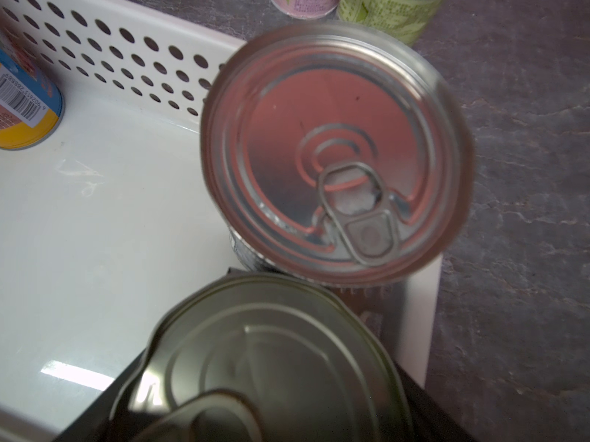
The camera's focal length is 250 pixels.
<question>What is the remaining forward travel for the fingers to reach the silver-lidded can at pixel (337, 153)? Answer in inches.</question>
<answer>Close to 0.8 in.</answer>
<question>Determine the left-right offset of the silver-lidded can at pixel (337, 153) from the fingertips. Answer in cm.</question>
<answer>2.5 cm to the right, approximately.</answer>
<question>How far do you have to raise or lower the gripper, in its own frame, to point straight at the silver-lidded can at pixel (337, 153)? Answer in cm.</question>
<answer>The gripper should go 6.9 cm up.</answer>
